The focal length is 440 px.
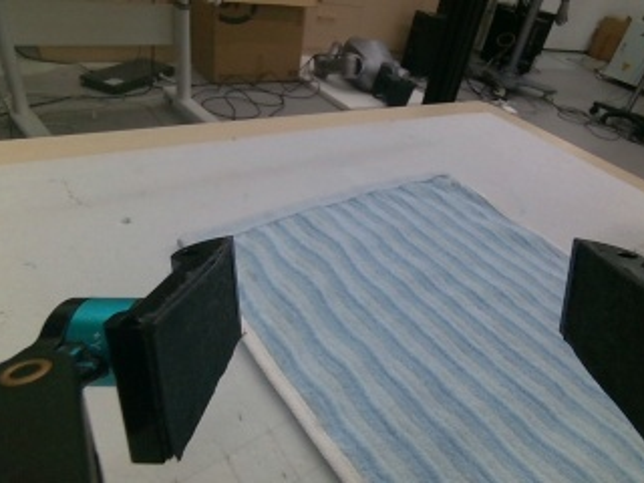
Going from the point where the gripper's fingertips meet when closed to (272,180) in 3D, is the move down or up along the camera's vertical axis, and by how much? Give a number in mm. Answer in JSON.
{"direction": "up", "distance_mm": 56}

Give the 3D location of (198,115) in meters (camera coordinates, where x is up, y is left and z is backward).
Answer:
(0.508, 0.495, -1.796)

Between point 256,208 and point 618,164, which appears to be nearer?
point 256,208

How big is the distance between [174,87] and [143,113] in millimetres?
221

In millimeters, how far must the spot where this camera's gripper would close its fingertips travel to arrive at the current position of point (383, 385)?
122

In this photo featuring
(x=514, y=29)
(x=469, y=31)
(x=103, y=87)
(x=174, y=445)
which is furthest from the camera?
(x=514, y=29)

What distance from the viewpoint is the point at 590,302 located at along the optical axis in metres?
0.084

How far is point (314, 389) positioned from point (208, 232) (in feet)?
0.432

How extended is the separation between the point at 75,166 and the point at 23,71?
6.962 feet

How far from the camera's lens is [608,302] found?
0.257 feet

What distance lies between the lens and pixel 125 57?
2213 mm

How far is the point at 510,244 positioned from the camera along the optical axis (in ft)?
1.133

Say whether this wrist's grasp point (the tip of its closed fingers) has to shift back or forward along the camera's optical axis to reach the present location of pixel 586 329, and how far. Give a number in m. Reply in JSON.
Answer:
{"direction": "back", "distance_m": 0.026}

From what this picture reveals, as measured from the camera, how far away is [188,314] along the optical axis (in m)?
0.075

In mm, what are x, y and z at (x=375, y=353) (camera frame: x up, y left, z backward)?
(-59, -29, -230)

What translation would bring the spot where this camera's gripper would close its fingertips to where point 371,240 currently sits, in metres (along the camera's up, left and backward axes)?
(0.007, -0.016, -0.201)

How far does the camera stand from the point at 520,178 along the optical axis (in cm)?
45.5

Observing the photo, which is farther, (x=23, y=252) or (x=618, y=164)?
(x=618, y=164)

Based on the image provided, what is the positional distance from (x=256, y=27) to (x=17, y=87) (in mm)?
1067

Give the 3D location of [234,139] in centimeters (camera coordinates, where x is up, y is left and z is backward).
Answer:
(9.3, 7.9, -40.5)

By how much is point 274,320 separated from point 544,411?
0.486 feet

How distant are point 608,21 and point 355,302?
534.3cm

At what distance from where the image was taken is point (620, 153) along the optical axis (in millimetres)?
2557

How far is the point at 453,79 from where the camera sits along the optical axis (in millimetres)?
1424

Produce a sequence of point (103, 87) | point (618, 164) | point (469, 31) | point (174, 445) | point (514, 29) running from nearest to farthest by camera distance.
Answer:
1. point (174, 445)
2. point (469, 31)
3. point (103, 87)
4. point (618, 164)
5. point (514, 29)

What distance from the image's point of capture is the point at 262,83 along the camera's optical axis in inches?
93.24

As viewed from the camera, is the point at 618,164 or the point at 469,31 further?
the point at 618,164
